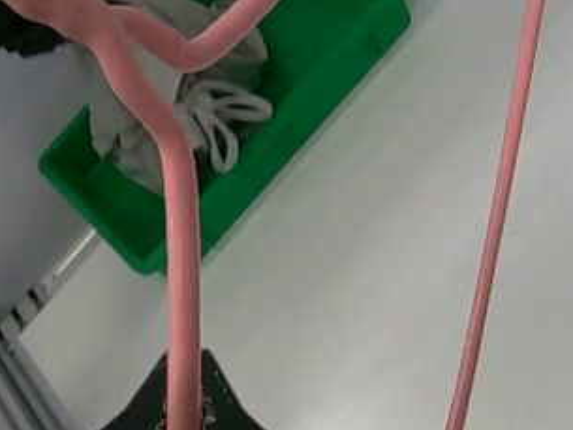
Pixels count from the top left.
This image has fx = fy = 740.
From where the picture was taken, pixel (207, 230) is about 0.690 meters away.
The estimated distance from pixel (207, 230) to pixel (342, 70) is 0.194 meters.
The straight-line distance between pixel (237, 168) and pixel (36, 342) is 0.294 meters.
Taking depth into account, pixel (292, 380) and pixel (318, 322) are 0.054 meters apart.
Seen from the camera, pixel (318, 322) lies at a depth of 0.618 meters.
